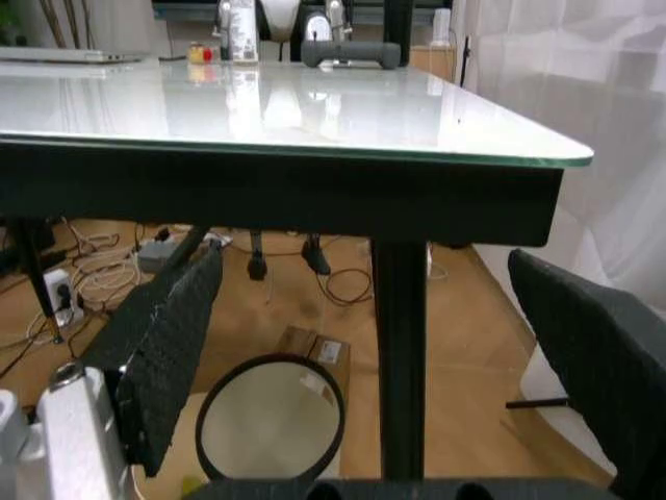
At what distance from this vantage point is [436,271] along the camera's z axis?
1.73 metres

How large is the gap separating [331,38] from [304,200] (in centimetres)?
97.9

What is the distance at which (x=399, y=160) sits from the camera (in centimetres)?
19.6

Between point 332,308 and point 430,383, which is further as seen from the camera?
point 332,308

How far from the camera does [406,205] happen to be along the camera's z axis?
0.679ft

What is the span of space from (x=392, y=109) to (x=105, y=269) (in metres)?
1.83

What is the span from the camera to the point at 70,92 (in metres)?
0.36

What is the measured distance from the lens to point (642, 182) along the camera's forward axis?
811mm

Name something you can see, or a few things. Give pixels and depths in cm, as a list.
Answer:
- table leg [401, 354]: 31.5 cm

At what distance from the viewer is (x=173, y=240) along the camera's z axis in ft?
6.26

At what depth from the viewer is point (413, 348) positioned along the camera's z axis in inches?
12.28

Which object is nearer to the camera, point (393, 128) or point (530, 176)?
point (530, 176)

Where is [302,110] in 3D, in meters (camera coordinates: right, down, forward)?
(-0.024, -0.090, 0.290)

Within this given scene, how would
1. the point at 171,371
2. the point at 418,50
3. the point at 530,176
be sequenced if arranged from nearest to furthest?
the point at 171,371
the point at 530,176
the point at 418,50

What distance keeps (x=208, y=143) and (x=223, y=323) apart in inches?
50.38

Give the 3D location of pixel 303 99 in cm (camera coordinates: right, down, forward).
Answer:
(-2.7, -11.4, 34.1)

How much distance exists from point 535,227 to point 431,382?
104.9cm

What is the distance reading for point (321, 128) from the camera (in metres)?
0.23
